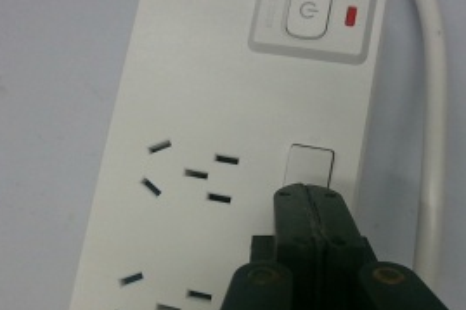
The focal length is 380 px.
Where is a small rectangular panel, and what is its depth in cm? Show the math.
Position in the image: (309, 167)
Edge pixels: (286, 163), (332, 171)
Span in the image = √((332 − 286)² + (171 − 163)²) = 47 px
Actual span ≈ 1.5 cm
Depth = focal length × actual span ÷ span in the image = 380 × 1.5 ÷ 47 = 12.1 cm
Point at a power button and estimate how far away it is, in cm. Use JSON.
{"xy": [307, 9], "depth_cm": 12.0}
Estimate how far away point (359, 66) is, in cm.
11.9
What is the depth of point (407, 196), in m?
0.14
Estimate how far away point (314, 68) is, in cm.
12.1
